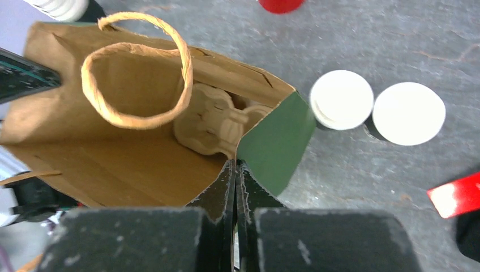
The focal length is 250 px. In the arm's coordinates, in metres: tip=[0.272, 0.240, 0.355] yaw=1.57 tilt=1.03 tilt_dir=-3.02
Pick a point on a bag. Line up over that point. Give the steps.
Bag: at (105, 152)
Going straight down, the gripper lands at: (274, 167)
Error right in the picture: about -0.150 m
Error up in the picture: about 0.014 m
Picture right, in the arm's axes = (cos(yaw), sin(yaw)) = (cos(1.57), sin(1.57)) = (0.001, 1.000)
Picture up, in the arm's axes = (-sin(yaw), cos(yaw)) = (-1.000, 0.001)
Move = error right * picture right + error up * picture up = -0.150 * (0.001, 1.000) + 0.014 * (-1.000, 0.001) = (-0.014, -0.150) m
Goal = tip + move = (0.272, 0.240) + (-0.014, -0.150) = (0.258, 0.090) m
Length of the move = sqrt((-0.014)^2 + (-0.150)^2) = 0.151 m
Lined up before the move (within 0.02 m)? 0.151 >= 0.02, so no
